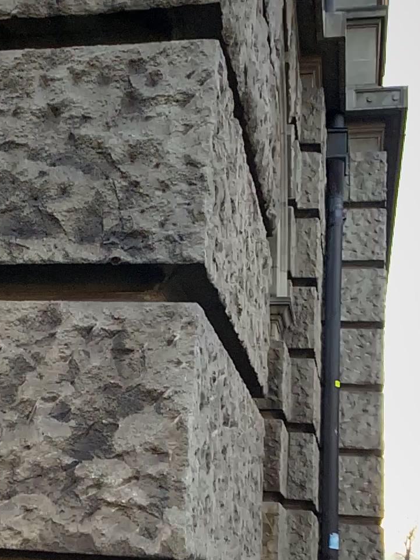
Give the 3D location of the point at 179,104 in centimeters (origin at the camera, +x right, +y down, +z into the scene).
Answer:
(-6, -32, 172)

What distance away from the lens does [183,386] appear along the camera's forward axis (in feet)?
5.34

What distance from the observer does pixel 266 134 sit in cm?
176

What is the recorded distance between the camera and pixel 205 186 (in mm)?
1705

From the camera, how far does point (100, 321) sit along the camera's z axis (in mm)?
1596

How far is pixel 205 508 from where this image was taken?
174cm

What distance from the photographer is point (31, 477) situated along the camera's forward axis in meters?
1.54

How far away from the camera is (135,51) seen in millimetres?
1763

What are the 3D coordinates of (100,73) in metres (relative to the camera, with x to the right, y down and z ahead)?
(-0.21, -0.39, 1.76)

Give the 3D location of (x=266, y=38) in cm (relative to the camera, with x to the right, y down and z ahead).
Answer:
(10, -45, 178)

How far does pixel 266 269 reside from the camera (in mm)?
1762

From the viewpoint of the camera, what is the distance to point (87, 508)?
150 cm

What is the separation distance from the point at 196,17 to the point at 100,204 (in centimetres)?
41
